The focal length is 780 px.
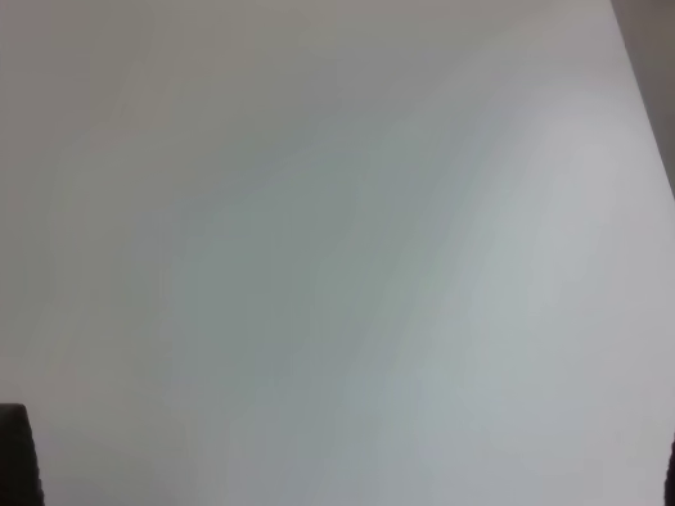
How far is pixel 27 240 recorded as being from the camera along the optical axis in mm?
375

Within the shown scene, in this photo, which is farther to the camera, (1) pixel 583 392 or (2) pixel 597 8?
(2) pixel 597 8

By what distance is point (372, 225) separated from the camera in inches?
16.54

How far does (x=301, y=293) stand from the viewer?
387 millimetres

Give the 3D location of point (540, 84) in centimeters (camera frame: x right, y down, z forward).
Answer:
(13.1, -10.9, 51.0)

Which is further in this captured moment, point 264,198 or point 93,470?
point 264,198

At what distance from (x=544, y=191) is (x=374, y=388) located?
0.556ft

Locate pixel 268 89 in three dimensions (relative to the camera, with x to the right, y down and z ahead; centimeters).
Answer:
(-4.1, -9.6, 46.2)

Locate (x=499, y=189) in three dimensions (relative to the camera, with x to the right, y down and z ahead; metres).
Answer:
(0.093, -0.037, 0.453)

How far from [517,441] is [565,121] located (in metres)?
0.221

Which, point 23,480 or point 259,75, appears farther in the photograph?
point 259,75

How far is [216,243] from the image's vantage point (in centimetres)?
39.4

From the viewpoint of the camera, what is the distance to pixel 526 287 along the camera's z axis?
416mm

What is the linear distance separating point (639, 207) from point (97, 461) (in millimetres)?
329

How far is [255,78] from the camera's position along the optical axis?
18.28 inches

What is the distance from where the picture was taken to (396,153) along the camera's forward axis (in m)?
0.453

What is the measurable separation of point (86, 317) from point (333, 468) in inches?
5.14

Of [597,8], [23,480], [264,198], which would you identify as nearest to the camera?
[23,480]

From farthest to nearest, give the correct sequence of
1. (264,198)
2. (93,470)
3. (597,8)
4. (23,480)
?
(597,8)
(264,198)
(93,470)
(23,480)

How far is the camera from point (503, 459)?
0.361m

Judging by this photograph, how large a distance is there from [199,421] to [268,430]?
0.098ft

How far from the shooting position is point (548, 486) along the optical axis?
1.179ft

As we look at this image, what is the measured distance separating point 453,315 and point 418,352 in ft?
0.100
